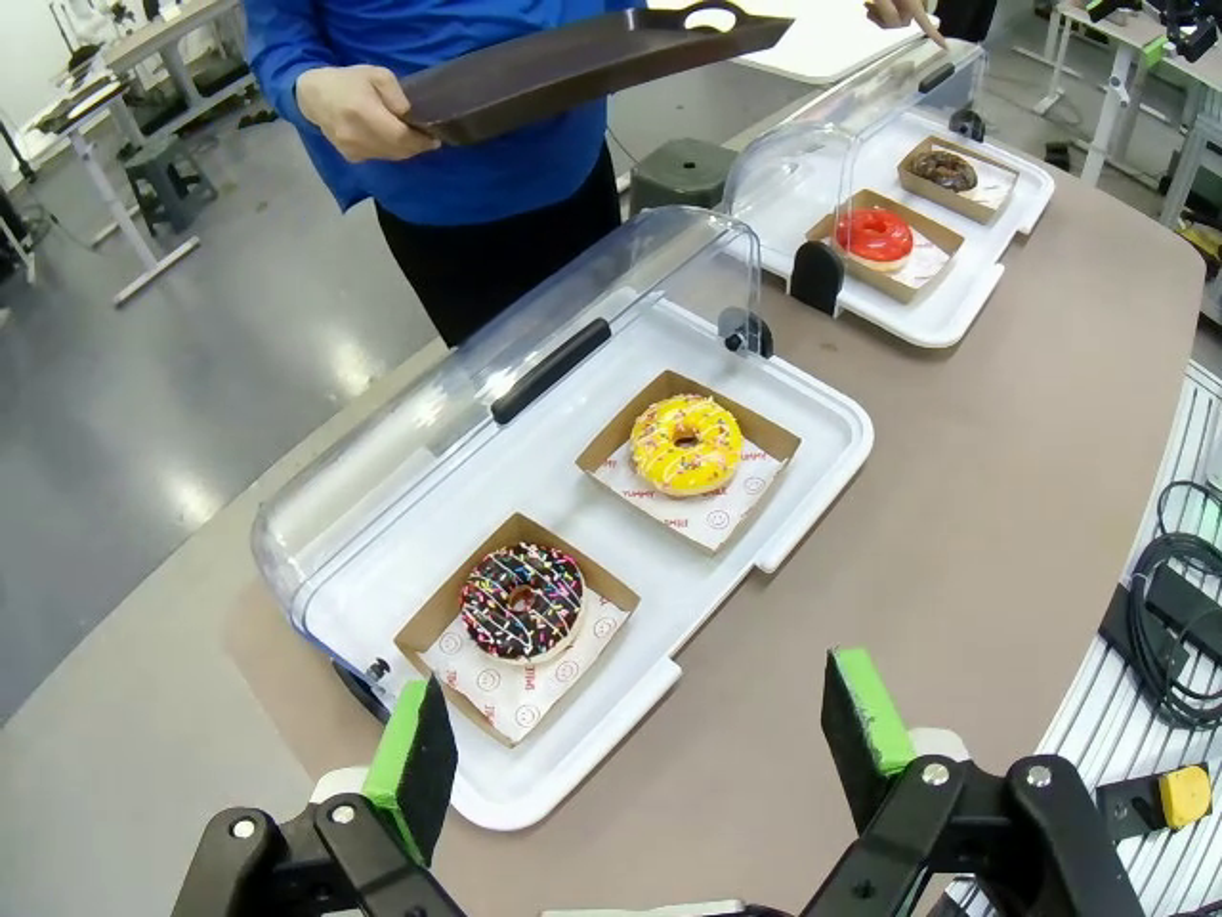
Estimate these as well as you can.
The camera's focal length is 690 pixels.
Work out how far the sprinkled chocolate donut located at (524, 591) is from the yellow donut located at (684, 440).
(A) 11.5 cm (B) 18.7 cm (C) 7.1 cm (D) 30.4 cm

(B) 18.7 cm

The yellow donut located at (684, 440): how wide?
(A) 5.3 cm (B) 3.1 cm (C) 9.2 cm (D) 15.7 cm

(C) 9.2 cm

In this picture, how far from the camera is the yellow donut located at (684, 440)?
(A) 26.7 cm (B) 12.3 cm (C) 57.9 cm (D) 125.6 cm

(C) 57.9 cm

